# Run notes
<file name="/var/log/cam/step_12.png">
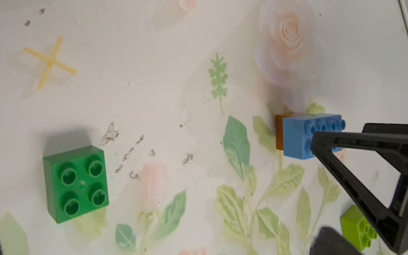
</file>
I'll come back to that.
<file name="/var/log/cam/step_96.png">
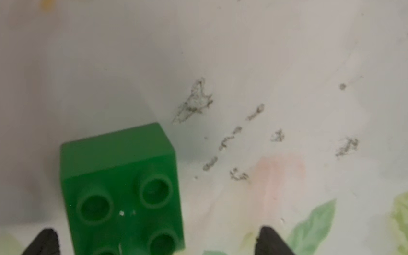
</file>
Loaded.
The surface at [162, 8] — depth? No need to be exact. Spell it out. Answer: Nine centimetres.
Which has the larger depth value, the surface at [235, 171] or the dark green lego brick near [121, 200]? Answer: The surface at [235, 171].
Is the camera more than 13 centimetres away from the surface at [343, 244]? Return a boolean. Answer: True
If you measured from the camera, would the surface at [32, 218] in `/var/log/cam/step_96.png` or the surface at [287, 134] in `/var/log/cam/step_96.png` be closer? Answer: The surface at [32, 218] in `/var/log/cam/step_96.png`.
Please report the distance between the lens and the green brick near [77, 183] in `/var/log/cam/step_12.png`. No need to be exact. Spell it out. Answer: Eighteen centimetres.
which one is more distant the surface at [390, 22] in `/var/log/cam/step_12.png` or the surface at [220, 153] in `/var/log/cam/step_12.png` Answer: The surface at [390, 22] in `/var/log/cam/step_12.png`.
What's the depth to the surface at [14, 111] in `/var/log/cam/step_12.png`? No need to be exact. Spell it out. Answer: Seventeen centimetres.
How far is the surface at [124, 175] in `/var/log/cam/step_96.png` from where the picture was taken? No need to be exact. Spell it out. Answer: Nine centimetres.
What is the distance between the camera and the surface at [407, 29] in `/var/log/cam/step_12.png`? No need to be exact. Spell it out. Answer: Fifty-two centimetres.
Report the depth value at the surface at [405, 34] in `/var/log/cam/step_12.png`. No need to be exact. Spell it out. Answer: Fifty-two centimetres.
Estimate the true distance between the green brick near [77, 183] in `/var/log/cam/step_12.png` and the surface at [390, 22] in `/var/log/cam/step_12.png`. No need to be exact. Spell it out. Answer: Forty-nine centimetres.
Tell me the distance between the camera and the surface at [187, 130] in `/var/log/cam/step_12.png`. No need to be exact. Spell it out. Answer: Twenty-six centimetres.
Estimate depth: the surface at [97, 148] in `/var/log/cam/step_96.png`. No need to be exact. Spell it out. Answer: Nine centimetres.
